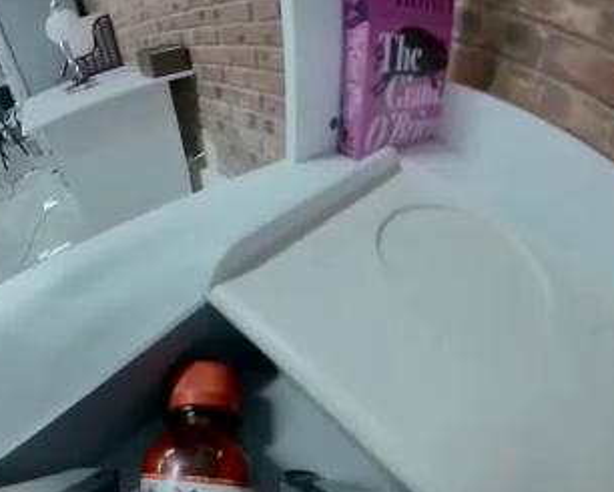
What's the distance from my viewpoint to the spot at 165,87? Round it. 96 centimetres.
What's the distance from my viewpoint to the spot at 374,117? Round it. 34 centimetres.
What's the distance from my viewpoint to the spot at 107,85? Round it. 101 centimetres.
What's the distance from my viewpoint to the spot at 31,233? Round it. 145 centimetres.
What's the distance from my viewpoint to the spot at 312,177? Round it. 32 centimetres.
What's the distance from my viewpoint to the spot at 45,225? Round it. 152 centimetres.
